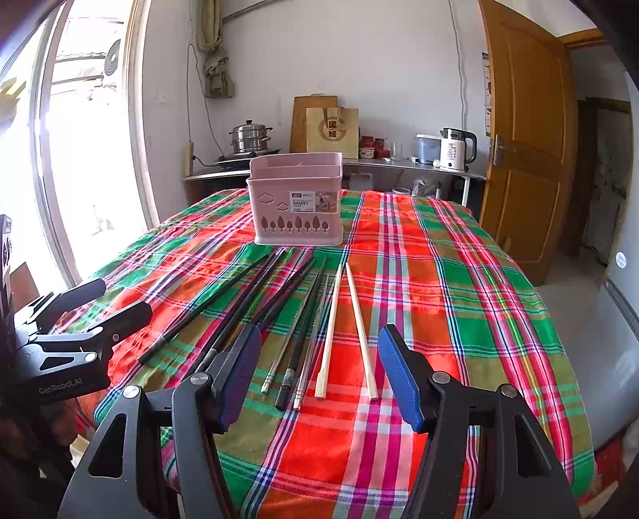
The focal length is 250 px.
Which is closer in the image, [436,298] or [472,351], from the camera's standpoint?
[472,351]

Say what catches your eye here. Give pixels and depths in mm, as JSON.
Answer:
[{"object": "plaid tablecloth", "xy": [439, 280], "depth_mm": 292}, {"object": "pink basket", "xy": [298, 200], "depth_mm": 359}]

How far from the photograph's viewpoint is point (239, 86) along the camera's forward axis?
1.43 metres

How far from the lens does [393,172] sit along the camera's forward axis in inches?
61.69

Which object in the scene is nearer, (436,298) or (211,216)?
(436,298)

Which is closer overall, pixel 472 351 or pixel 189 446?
pixel 189 446

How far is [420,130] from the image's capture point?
1.38 metres

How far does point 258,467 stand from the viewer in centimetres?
11.9

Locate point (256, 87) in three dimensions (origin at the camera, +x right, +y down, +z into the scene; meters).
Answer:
(-0.454, -1.349, 1.433)

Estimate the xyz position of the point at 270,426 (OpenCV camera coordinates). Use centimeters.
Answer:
(-3.4, 11.4, 14.8)

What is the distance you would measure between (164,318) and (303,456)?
8.59 inches

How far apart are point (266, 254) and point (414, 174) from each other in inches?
58.44

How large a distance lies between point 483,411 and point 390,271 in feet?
0.87

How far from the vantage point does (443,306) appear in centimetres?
25.1

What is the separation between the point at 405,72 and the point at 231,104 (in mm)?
1304

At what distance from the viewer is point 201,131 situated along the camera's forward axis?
1423mm

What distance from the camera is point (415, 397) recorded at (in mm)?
67

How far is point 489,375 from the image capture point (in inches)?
6.50
